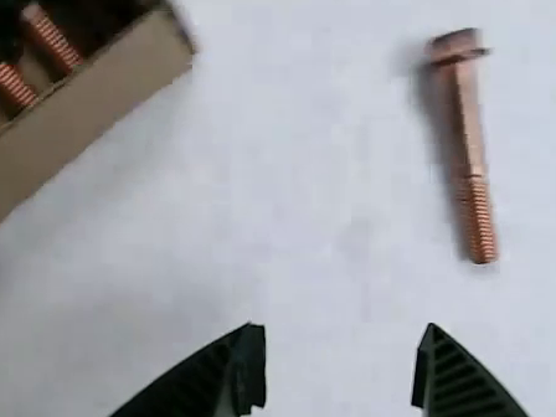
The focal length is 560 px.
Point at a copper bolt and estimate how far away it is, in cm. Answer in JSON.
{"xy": [453, 51], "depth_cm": 17.7}
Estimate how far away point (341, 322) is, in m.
0.20
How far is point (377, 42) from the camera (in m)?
0.19
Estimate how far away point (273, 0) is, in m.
0.19
